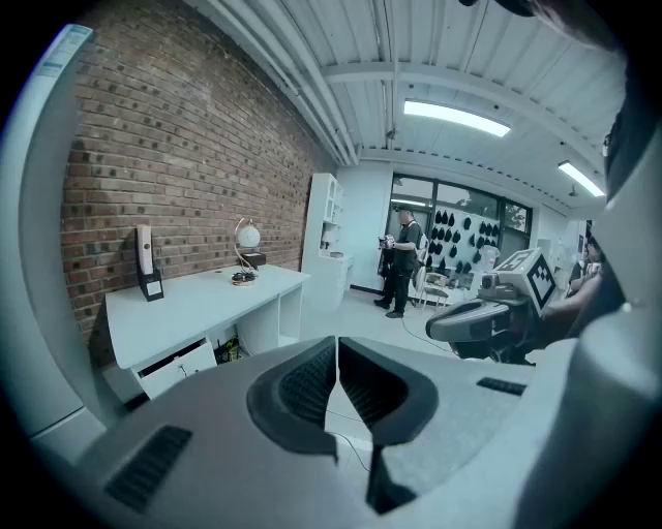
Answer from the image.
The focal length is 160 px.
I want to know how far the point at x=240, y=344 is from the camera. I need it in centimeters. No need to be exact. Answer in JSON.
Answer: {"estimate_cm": 119}
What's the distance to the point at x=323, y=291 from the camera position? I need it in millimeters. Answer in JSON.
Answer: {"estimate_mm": 2193}
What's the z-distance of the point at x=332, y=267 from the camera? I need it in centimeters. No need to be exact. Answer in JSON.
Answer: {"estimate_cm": 210}
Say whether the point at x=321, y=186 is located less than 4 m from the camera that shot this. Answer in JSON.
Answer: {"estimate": true}
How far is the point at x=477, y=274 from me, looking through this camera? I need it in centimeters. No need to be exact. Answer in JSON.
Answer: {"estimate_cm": 265}
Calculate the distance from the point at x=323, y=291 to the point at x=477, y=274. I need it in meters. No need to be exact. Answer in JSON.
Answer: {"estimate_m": 3.28}
